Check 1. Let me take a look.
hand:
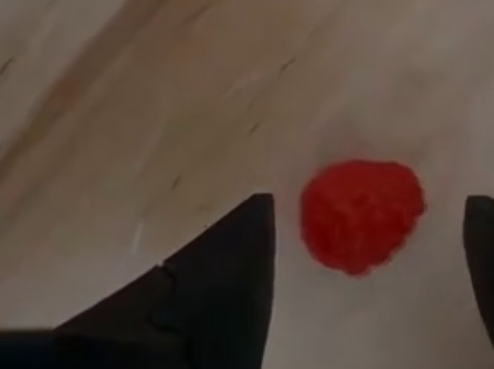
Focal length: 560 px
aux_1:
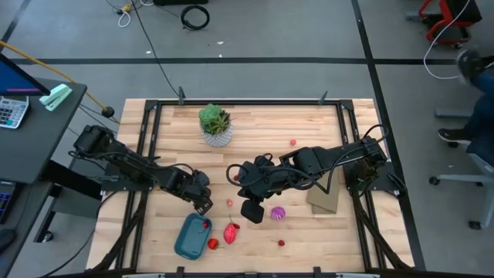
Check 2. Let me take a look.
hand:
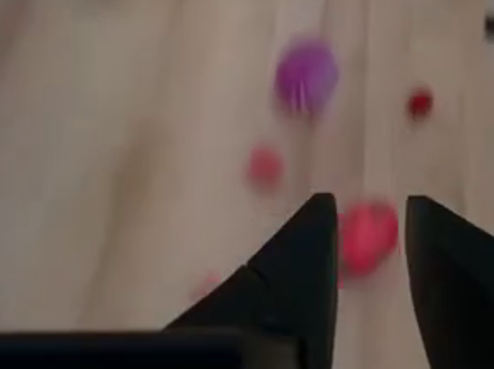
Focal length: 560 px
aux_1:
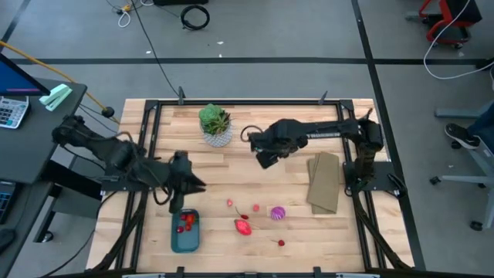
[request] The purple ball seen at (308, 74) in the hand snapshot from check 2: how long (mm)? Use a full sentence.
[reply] From one end to the other, the purple ball seen at (308, 74) in the hand snapshot from check 2 is roughly 73 millimetres.
